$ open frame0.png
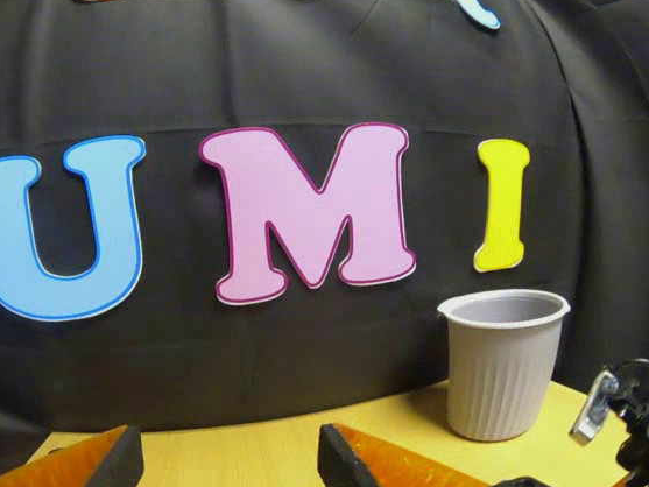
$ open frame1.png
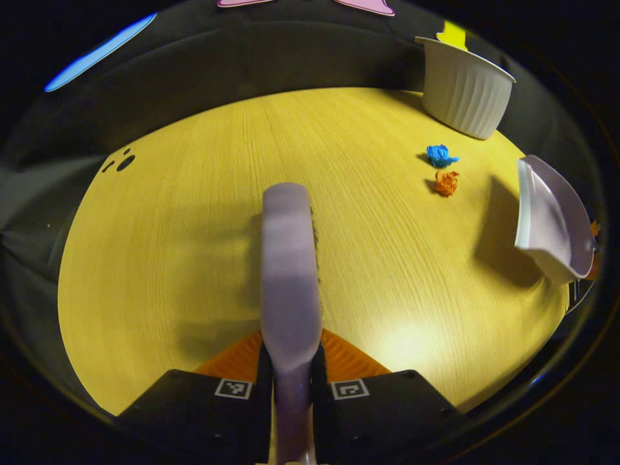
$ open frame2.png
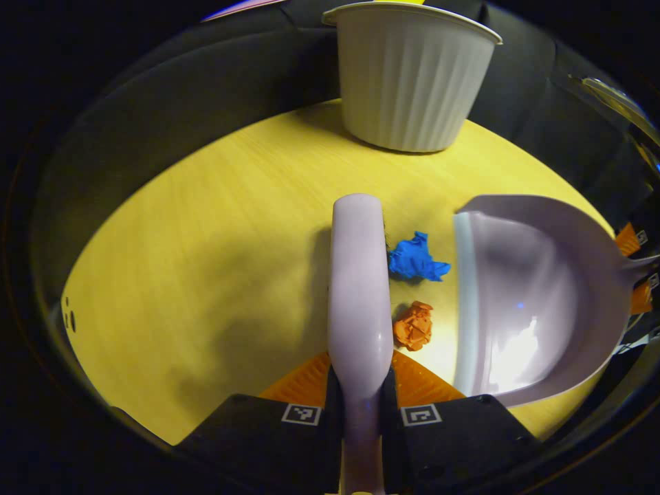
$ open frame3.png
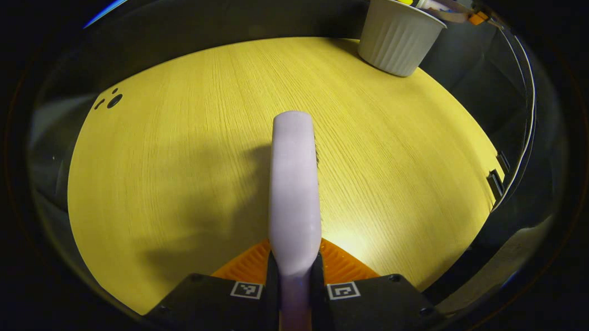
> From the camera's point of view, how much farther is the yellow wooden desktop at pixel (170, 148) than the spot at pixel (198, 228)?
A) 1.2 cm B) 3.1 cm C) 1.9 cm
B
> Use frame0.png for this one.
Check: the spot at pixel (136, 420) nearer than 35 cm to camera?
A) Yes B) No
B
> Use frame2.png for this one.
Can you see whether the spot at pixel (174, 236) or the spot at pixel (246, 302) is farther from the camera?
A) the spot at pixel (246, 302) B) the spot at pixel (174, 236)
B
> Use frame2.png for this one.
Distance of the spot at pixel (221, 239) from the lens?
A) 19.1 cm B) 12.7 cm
A
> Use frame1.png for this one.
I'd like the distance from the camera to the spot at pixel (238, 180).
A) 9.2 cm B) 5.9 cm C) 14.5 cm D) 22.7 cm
D
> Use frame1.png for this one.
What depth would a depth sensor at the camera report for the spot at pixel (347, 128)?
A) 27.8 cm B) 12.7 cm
A
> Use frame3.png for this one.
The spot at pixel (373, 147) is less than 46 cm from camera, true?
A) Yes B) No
A
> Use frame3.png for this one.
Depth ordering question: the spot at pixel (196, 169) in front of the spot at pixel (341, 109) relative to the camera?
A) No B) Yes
B
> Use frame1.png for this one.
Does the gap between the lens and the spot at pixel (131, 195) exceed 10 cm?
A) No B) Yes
B
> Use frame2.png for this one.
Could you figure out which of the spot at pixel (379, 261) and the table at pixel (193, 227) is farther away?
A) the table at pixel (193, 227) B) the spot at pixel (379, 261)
A
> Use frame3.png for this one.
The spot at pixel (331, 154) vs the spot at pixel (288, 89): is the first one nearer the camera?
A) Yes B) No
A
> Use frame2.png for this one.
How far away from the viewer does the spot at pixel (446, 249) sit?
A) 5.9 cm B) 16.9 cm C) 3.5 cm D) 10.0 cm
B
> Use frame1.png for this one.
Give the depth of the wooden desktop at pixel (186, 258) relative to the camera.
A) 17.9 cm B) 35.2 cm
A
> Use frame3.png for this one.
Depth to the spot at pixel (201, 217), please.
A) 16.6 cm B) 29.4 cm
A
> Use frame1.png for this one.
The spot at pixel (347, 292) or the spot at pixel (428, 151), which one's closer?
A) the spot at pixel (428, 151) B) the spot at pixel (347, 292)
B
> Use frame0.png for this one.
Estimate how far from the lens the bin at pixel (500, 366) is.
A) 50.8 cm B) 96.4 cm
A
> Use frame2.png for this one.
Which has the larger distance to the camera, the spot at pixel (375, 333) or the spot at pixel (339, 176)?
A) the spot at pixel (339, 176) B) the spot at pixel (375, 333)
A
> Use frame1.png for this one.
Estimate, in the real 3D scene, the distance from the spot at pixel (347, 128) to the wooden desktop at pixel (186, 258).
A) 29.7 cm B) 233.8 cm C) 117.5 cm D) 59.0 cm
A
